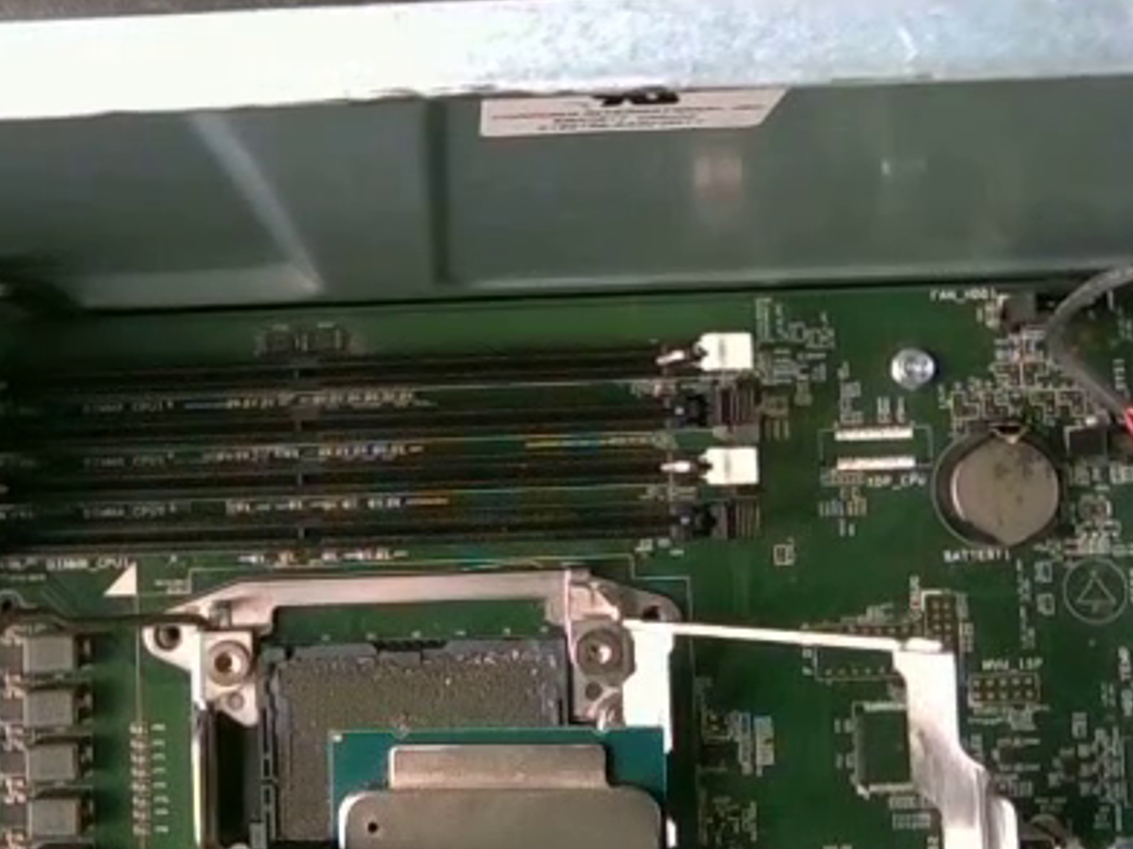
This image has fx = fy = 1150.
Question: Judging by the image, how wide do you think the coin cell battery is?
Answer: 23 mm

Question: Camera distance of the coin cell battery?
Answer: 214 mm

